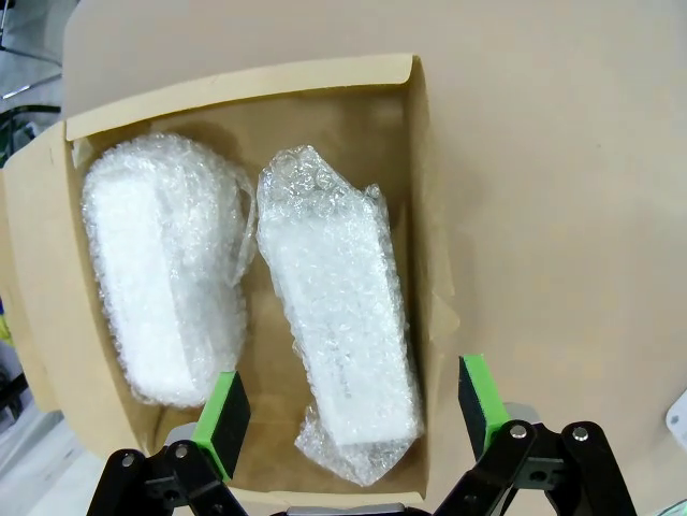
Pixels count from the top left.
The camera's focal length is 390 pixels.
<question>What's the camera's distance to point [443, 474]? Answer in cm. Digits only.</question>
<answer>31</answer>
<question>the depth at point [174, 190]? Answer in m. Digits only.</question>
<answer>0.18</answer>
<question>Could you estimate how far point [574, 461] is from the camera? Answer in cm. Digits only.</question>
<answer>8</answer>
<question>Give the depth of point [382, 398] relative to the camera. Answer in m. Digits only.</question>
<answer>0.19</answer>
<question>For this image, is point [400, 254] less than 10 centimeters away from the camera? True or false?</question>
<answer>False</answer>
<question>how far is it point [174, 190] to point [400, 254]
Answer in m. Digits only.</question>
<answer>0.14</answer>
